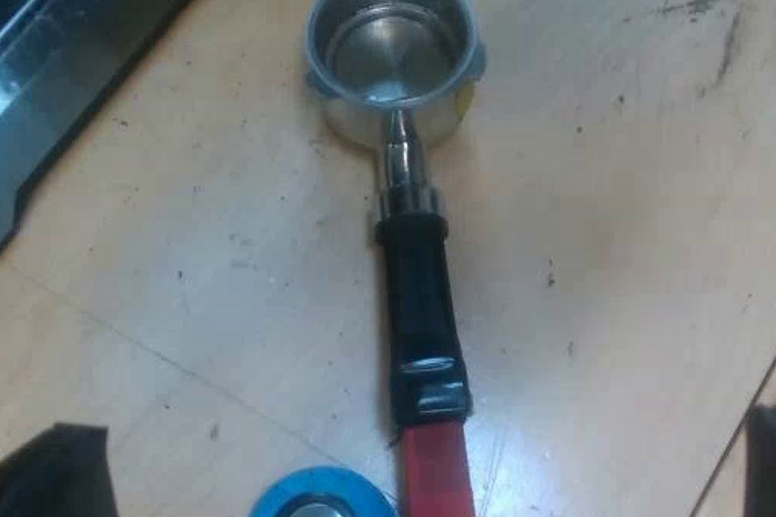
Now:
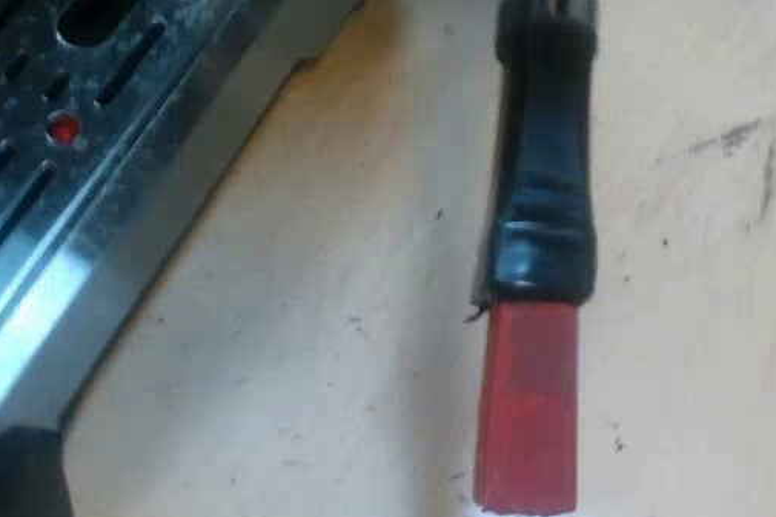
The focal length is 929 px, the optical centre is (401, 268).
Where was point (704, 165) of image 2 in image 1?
[669, 28]
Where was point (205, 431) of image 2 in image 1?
[160, 229]
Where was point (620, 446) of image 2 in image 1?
[551, 282]
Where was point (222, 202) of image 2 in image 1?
[194, 17]
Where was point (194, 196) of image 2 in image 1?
[165, 0]
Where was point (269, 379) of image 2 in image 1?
[225, 188]
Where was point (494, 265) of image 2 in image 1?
moved
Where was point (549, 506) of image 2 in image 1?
moved
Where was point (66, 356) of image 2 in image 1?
[29, 134]
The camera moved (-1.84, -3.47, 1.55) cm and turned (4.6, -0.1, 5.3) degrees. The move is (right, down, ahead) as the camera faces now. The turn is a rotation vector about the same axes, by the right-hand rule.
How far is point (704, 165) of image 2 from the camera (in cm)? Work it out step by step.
In image 1: (669, 28)
Lens distortion: small
Without the rotation = (669, 28) rotated by (-4.6, 0.1, -5.3) degrees = (646, 83)
Disparity in y = 83 - 165 = -82 px
Pixels from centre = 83 - 268 = -185 px
Depth = (focal length × move down - pixels from centre × move ahead) / disparity = (929 × (-3.47) - (-185) × 1.55) / (-82) = (-3223.63 - (-286.75)) / (-82) = -2936.88 / (-82) = 35.8 cm
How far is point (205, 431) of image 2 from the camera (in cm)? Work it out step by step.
In image 1: (160, 229)
Lens distortion: small
Without the rotation = (160, 229) rotated by (-4.6, 0.1, -5.3) degrees = (162, 326)
Disparity in y = 326 - 431 = -105 px
Pixels from centre = 326 - 268 = 58 px
Depth = (focal length × move down - pixels from centre × move ahead) / disparity = (929 × (-3.47) - 58 × 1.55) / (-105) = (-3223.63 - 89.9) / (-105) = -3313.53 / (-105) = 31.6 cm
